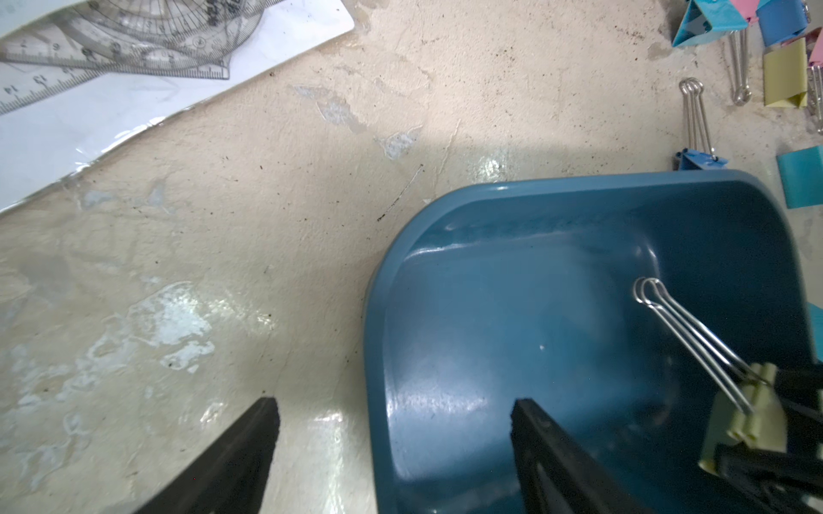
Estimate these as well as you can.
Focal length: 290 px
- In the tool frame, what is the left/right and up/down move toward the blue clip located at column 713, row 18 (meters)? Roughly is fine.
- Shift 0.24 m to the right and 0.14 m up.
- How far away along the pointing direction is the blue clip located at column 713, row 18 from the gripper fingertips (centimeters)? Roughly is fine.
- I'd say 21 cm.
